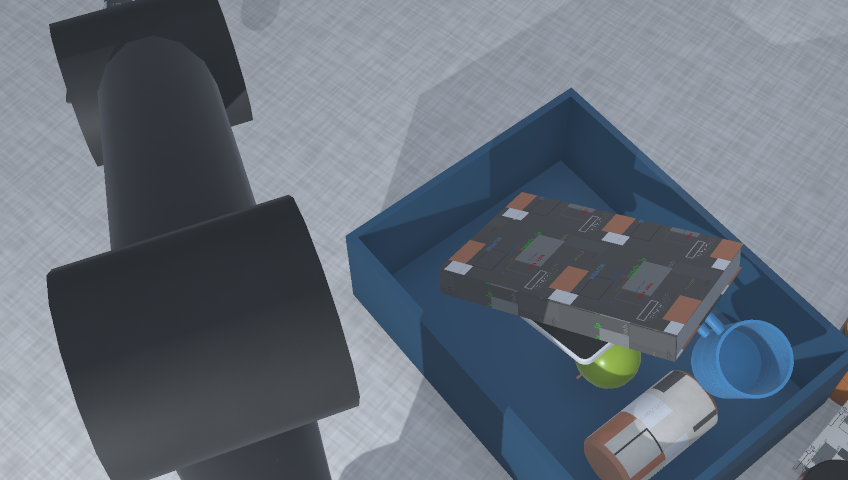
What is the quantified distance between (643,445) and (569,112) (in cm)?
37.5

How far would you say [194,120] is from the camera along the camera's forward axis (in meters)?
0.59

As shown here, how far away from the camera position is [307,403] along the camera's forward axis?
453 millimetres

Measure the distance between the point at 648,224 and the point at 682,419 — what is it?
7.46 inches

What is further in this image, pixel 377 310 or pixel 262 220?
pixel 377 310

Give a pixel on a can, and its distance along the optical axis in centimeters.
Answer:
[652,429], 106.9 centimeters

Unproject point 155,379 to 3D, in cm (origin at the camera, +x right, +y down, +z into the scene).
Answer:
(-10.1, 5.2, 42.6)

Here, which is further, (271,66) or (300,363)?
(271,66)

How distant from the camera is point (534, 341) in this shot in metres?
1.19

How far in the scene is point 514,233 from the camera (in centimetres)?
111.4

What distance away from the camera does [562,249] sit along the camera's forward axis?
3.549ft

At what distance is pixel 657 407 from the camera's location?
108.1 centimetres

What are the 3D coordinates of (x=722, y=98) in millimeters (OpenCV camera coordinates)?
(357, -169, 1360)

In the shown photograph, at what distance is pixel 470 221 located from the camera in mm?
1269

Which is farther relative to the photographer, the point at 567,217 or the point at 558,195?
the point at 558,195

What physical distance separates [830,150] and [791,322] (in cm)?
30.4

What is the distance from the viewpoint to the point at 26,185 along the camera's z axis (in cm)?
130.7

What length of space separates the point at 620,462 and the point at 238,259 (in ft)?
2.27
